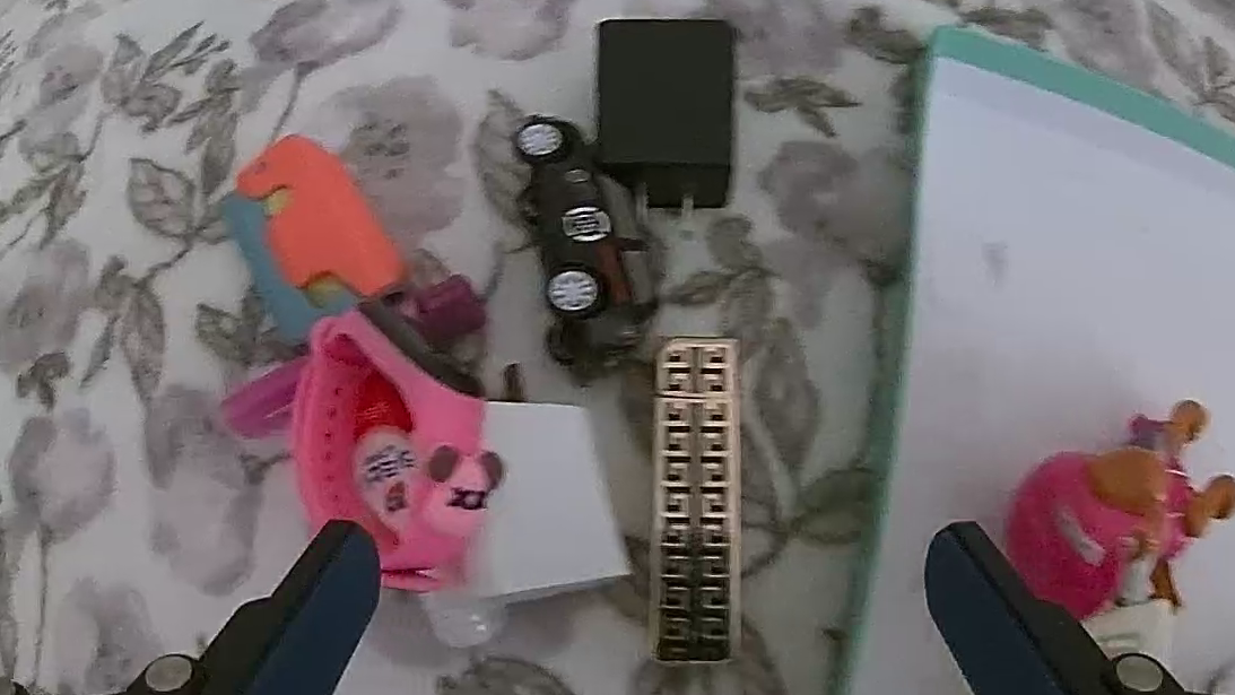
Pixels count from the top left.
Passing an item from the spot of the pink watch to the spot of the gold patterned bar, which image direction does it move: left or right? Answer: Right
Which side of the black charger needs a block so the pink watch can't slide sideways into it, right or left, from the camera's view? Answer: Left
